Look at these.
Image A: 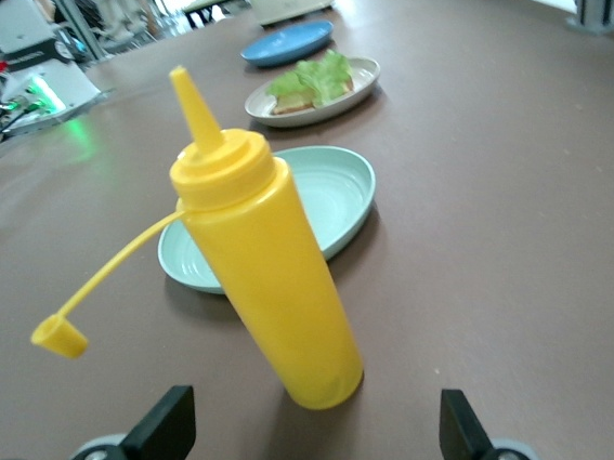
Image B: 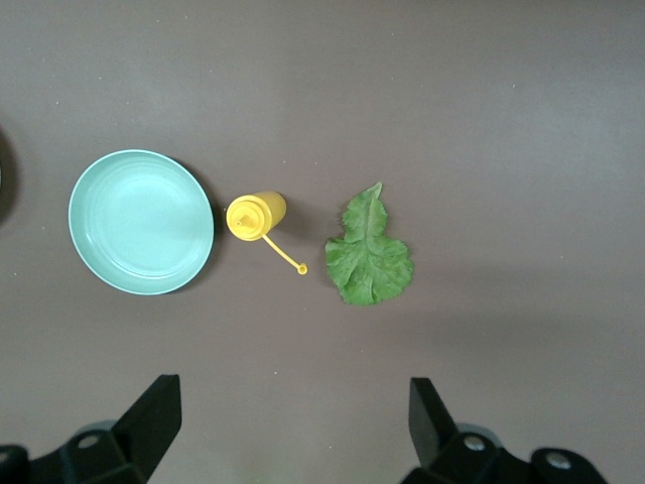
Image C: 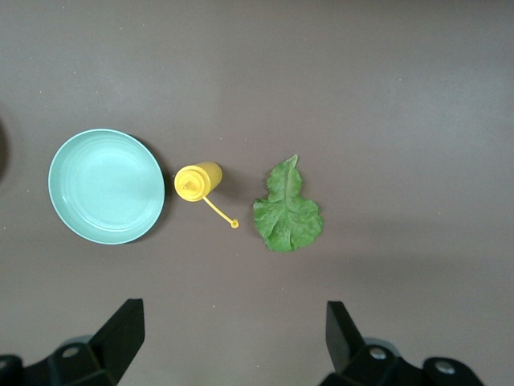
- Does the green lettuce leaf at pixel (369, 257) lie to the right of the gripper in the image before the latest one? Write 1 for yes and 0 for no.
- 1
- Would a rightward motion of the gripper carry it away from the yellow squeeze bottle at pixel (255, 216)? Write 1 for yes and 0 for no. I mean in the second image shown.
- 1
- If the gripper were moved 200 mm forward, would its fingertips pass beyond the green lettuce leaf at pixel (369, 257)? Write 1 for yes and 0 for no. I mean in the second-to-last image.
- 0
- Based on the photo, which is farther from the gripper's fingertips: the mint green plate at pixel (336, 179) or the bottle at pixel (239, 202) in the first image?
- The mint green plate
